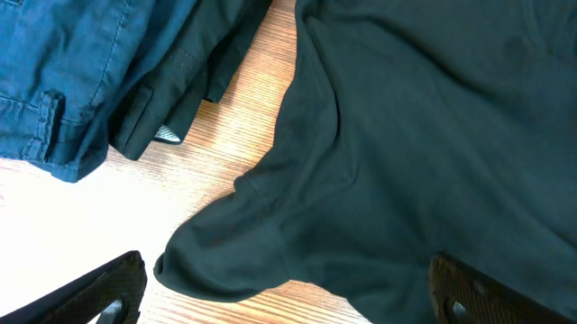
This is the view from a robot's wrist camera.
Tell me whether the dark fabric @ (191, 76) is left or right of the black garment @ (417, 166) in the image.
=> Left
The direction from the dark fabric @ (191, 76) to the black garment @ (417, 166) in the image: down or up?
=> Down
Would the fingertips end up short of the dark fabric @ (191, 76) if the gripper moved forward exactly 0.36m? Answer yes or no.
=> No
